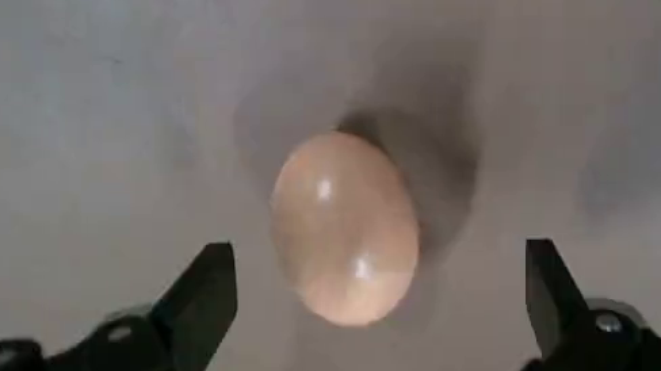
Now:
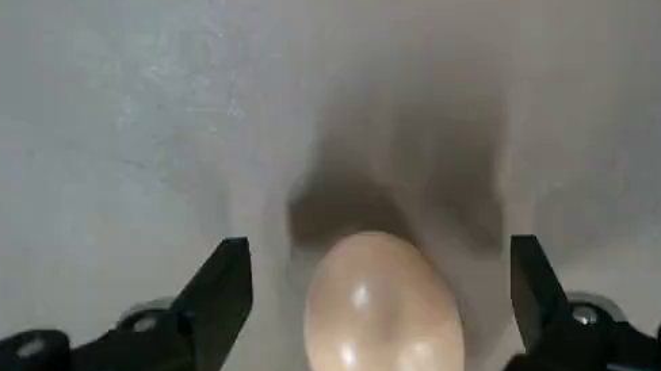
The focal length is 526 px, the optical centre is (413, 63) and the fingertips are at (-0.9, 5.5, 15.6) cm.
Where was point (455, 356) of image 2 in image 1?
[410, 253]
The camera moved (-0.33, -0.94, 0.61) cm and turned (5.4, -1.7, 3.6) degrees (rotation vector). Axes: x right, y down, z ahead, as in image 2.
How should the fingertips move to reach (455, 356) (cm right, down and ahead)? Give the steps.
In image 1: (410, 253)
Lens distortion: small
Corrected for the turn = (410, 253) rotated by (-5.4, 1.7, -3.6) degrees = (440, 311)
Disparity in y = 311 − 356 = -45 px
Pixels from centre = 311 − 63 = 248 px
Depth = (focal length × move down − pixels from centre × move ahead) ÷ disparity = (526 × (-0.94) − 248 × 0.61) ÷ (-45) = (-494.44 − 151.28) ÷ (-45) = -645.72 ÷ (-45) = 14.3 cm
Right of the camera = (x − centre x) × depth ÷ focal length = (455 − 413) × 14.3 ÷ 526 = 1.1 cm
Down from the camera = (y − centre y) × depth ÷ focal length = (356 − 63) × 14.3 ÷ 526 = 8.0 cm
From the fingertips = (right, down, depth) − fingertips = (1.1, 8.0, 14.3) − (-0.9, 5.5, 15.6) = (2.0, 2.5, -1.3) cm
Between the fingers? no
